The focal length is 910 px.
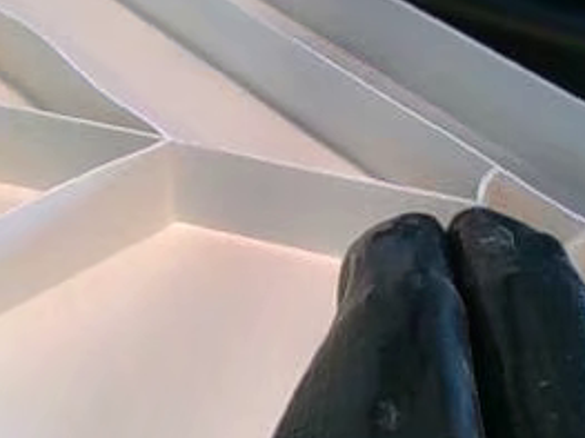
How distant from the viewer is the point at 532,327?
0.225ft

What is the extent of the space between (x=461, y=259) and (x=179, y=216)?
153 mm

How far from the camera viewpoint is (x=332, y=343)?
71 mm

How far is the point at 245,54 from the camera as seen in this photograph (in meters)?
0.282

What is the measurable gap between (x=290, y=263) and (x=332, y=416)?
0.503 ft

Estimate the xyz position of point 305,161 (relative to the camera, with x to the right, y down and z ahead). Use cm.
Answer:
(0.5, -1.6, 25.4)

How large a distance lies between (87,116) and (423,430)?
211 mm

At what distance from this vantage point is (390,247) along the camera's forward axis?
3.20 inches

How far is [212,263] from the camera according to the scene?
218 millimetres

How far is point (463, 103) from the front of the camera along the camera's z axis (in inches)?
10.65

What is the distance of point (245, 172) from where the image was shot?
0.718 feet

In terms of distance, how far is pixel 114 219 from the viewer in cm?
21.7

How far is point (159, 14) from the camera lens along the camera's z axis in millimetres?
313

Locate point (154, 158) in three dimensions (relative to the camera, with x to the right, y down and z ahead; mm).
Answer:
(-32, -15, 220)

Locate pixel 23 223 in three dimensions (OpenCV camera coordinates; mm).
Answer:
(-57, 1, 203)
